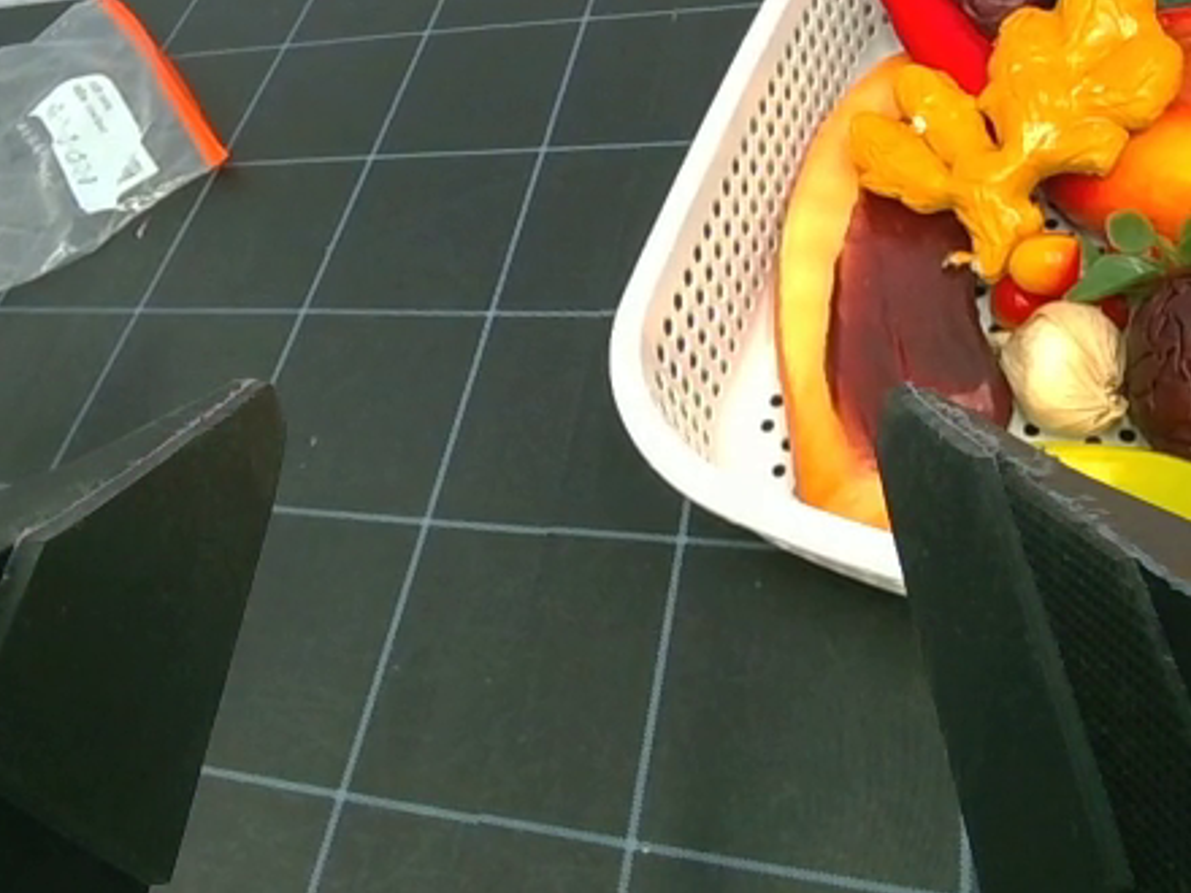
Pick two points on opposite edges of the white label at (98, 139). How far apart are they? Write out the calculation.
Real size ≈ 5.2 cm
Edges: (58, 160), (135, 122)
Size in the image = sqrt((135 - 58)^2 + (160 - 122)^2) = 86 px
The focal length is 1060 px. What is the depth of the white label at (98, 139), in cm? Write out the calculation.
Distance from the camera = focal length * real size / size in the image = 1060 * 5.2 / 86 = 64.1 cm
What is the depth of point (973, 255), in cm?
41.4
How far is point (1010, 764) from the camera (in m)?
0.107
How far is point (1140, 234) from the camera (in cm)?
37.6
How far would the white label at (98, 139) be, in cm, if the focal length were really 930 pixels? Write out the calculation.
Distance from the camera = focal length * real size / size in the image = 930 * 5.2 / 86 = 56.2 cm
